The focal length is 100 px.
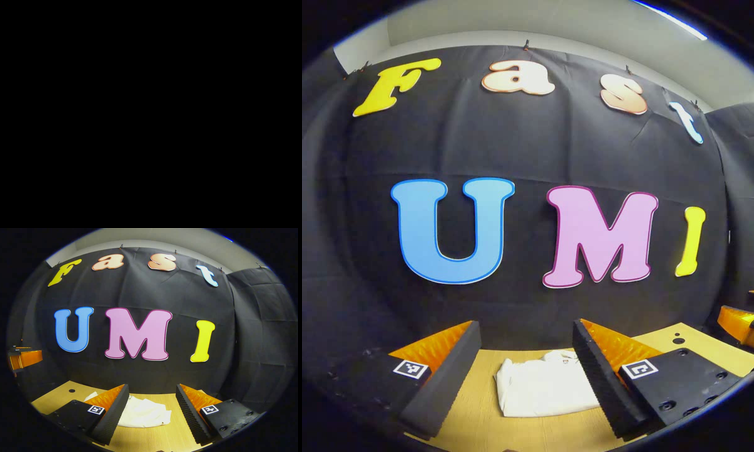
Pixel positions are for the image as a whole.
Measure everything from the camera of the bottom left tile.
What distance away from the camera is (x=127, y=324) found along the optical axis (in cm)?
51.3

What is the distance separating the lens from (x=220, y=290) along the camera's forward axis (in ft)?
2.00

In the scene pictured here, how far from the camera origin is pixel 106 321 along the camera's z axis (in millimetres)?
515

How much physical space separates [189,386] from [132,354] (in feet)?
1.63

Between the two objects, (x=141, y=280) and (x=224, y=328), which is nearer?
(x=141, y=280)

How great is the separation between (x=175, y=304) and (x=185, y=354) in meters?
0.35

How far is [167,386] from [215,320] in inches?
25.46

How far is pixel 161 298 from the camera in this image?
0.54 m

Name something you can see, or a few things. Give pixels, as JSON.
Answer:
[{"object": "table", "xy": [167, 439]}]

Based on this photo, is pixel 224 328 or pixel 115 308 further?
pixel 224 328

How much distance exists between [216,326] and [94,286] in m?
0.92

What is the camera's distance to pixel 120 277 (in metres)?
0.50

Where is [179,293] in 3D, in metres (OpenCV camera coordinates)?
(0.189, -0.342, 0.553)

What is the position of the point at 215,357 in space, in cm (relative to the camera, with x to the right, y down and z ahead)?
(51.1, 15.2, 62.4)

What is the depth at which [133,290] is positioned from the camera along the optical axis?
51.4cm

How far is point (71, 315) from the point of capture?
46.6 cm

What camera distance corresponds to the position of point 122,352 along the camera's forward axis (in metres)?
0.54

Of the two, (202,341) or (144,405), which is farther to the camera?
(202,341)
